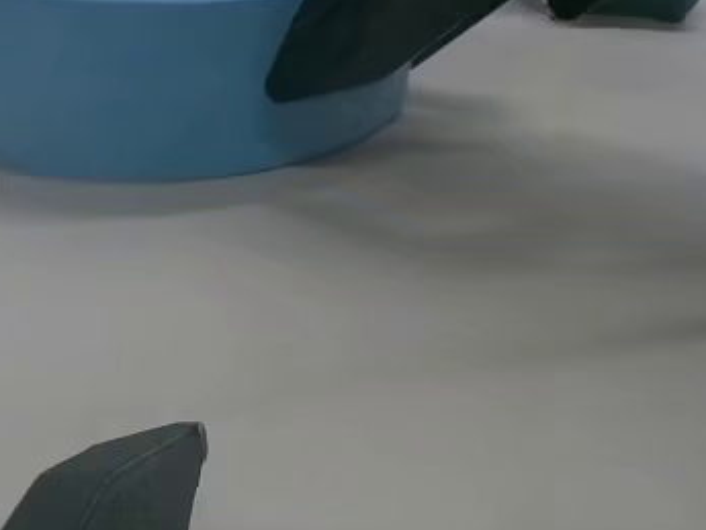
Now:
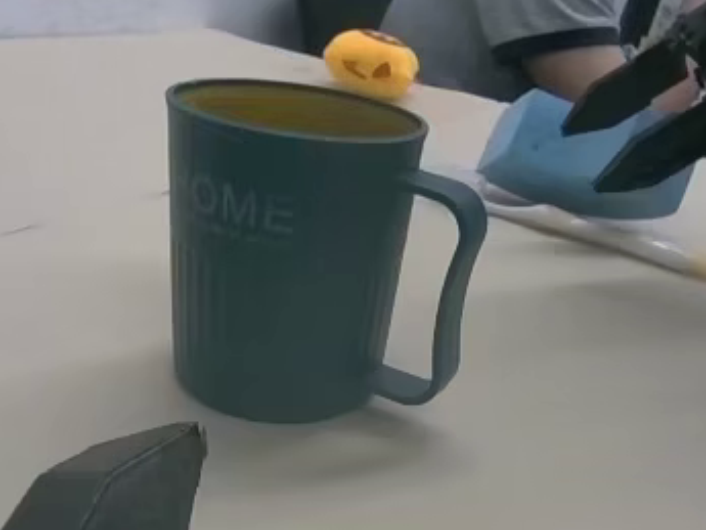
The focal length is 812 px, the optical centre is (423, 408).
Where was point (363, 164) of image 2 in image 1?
out of view
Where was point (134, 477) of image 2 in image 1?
on the gripper
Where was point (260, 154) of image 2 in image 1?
out of view
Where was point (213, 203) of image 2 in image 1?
out of view
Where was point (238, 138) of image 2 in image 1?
out of view
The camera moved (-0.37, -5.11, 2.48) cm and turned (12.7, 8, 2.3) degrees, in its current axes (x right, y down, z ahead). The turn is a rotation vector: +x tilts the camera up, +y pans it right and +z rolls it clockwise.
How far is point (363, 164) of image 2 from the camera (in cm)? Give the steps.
Match in image 1: out of view, so can't triangulate
Depth by eye ≈ 23.4 cm
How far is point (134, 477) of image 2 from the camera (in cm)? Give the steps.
Match in image 1: it moves with the camera, so can't triangulate
Depth by eye ≈ 7.8 cm
